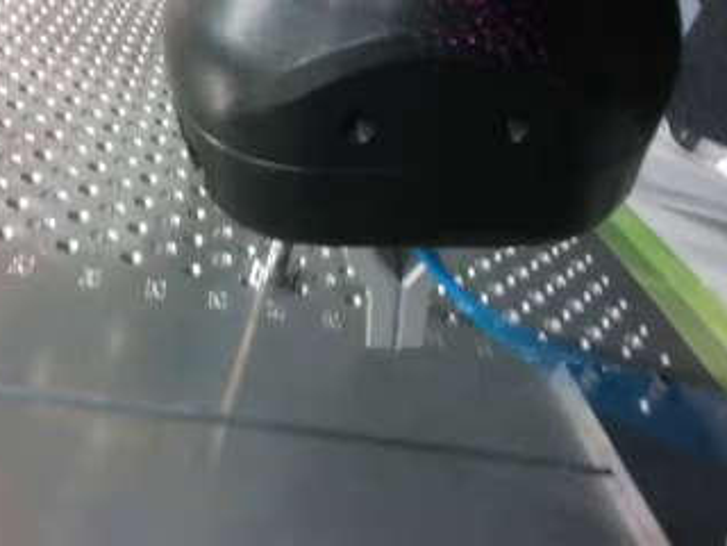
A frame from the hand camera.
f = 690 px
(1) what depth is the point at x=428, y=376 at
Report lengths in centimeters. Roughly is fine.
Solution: Depth: 23cm.
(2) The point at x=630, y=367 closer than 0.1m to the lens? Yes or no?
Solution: No.
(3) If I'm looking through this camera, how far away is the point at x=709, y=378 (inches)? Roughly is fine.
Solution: About 12in.
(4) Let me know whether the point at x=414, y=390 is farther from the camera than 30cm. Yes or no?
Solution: No.
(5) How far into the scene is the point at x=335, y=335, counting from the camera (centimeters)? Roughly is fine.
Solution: It's about 23cm away.
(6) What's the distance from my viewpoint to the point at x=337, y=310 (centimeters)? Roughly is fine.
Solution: The point at x=337, y=310 sits about 25cm away.
